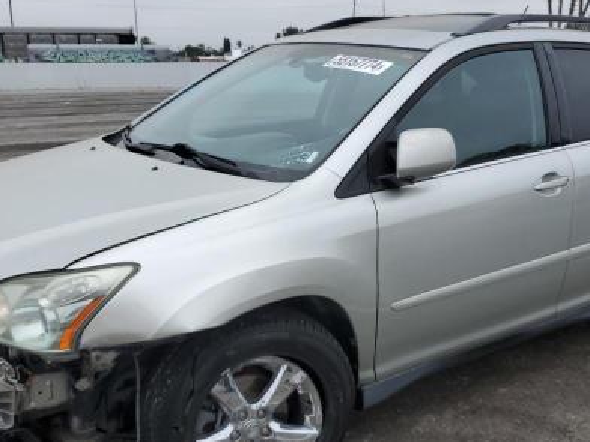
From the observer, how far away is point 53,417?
2.72 metres

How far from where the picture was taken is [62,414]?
8.90 ft

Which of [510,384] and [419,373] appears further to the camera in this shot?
[510,384]

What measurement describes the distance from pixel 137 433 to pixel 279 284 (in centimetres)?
69

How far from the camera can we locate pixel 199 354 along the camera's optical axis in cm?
267

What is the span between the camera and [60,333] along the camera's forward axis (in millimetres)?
2472

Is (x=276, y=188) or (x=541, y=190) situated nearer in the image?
(x=276, y=188)

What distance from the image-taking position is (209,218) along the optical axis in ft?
9.04

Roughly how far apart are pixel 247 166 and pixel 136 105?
934 inches

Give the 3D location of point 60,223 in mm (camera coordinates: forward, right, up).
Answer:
(2756, -780, -9)

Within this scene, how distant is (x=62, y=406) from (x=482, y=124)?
2070 millimetres

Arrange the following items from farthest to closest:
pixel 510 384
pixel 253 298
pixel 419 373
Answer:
1. pixel 510 384
2. pixel 419 373
3. pixel 253 298

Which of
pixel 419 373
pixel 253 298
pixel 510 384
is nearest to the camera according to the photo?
pixel 253 298

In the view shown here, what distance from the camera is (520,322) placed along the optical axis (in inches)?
146

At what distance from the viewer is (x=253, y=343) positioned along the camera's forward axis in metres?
2.74

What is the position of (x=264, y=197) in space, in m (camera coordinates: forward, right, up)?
(2.89, -0.11, 0.08)

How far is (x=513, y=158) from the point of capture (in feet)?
11.7

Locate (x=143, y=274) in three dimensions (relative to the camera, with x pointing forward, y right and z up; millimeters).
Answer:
(2543, -469, -167)

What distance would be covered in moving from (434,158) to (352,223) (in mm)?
386

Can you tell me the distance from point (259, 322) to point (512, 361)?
2.06m

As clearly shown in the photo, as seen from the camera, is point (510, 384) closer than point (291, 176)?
No

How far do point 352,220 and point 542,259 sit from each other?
1.13 meters

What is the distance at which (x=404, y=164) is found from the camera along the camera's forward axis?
2971mm
